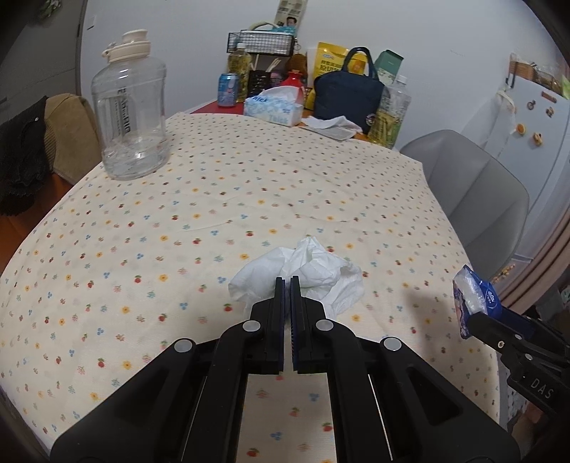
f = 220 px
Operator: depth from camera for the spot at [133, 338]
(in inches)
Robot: 4.9 inches
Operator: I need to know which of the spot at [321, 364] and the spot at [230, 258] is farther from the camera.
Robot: The spot at [230, 258]
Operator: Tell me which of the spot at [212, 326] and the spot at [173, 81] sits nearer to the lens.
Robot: The spot at [212, 326]
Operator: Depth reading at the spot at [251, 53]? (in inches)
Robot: 25.2 inches
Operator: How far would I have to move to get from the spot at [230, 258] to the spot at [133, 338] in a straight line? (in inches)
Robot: 4.6 inches
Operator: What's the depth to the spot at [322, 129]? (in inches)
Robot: 21.7 inches
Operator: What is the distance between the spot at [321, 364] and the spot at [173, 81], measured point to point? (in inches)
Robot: 47.5 inches
